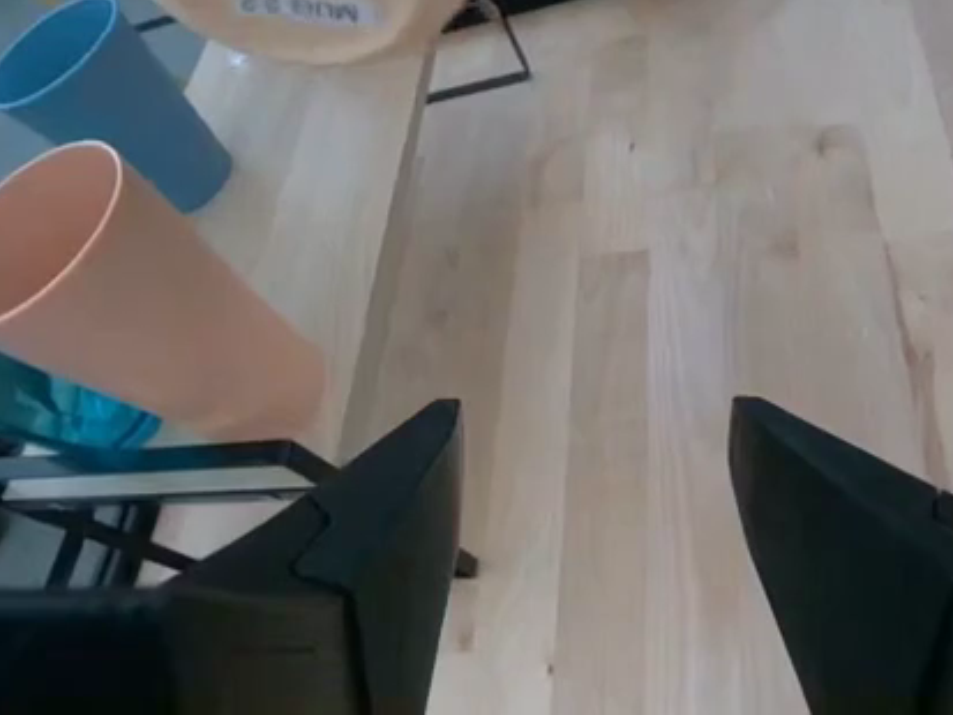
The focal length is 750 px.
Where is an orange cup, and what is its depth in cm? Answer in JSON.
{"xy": [81, 280], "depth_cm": 22.6}
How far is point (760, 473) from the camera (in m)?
0.095
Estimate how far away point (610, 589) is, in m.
0.389
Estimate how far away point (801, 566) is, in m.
0.085
